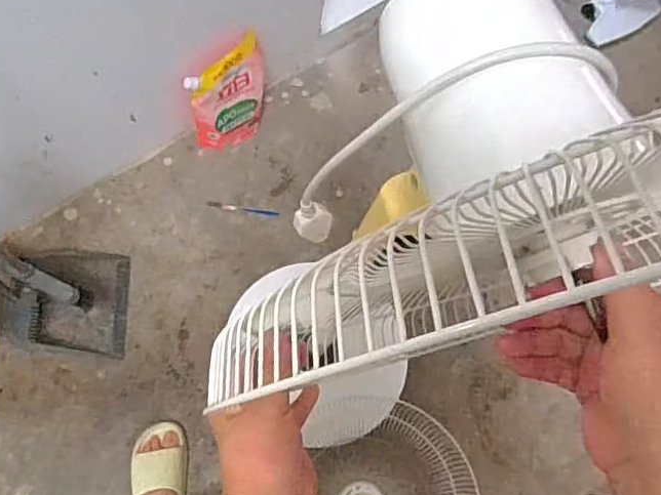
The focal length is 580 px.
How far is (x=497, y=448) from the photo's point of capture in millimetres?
1235

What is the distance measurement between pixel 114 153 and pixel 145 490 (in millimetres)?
701

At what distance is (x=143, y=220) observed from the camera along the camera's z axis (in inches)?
50.46

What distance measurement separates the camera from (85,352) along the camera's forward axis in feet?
3.77

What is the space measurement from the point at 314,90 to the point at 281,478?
1215mm

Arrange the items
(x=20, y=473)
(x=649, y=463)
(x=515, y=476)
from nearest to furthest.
(x=649, y=463) → (x=20, y=473) → (x=515, y=476)

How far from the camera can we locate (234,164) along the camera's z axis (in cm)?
137.0

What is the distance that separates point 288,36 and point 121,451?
97.6 centimetres

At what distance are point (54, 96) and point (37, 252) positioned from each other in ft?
1.22

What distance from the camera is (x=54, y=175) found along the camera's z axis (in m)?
1.17

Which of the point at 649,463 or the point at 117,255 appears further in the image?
the point at 117,255

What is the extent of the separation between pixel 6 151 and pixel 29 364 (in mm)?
429

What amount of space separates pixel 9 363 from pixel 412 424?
82.4 centimetres

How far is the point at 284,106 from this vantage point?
146.4 cm

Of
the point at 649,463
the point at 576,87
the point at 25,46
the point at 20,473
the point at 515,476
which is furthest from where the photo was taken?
the point at 515,476

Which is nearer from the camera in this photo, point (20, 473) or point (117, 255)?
point (20, 473)

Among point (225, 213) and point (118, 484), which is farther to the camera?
point (225, 213)

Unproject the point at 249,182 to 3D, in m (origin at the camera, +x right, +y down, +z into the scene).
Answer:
(-0.193, -0.153, 1.369)

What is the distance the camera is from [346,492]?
1.14 meters

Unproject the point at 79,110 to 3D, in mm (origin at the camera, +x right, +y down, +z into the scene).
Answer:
(-499, -273, 1116)

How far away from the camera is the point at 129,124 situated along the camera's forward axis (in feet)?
3.97

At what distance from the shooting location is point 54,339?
1.15m

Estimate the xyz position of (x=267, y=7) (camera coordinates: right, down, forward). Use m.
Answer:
(-0.138, -0.513, 1.247)
